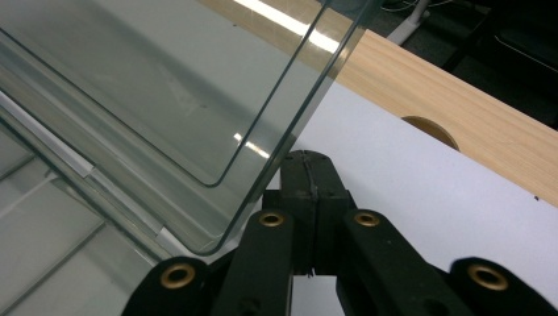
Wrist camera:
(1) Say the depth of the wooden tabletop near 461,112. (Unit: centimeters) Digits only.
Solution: 21.0
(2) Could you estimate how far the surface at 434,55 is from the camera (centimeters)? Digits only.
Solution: 126.0
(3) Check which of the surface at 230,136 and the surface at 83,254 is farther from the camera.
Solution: surface at 230,136
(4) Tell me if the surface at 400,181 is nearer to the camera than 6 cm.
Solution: no
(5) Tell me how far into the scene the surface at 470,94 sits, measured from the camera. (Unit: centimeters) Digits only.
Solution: 22.1
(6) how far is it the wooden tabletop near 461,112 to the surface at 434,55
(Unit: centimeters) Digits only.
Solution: 126.0
